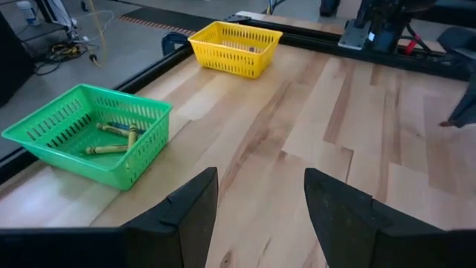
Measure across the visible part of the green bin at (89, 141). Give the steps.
True size ≈ 15.2 cm
Edge pixels: (39, 108), (159, 152)
Apparent size = √((159 - 39)² + (152 - 108)²) = 128 px
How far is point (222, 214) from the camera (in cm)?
25.4
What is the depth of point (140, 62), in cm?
224.8
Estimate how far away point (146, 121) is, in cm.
32.5
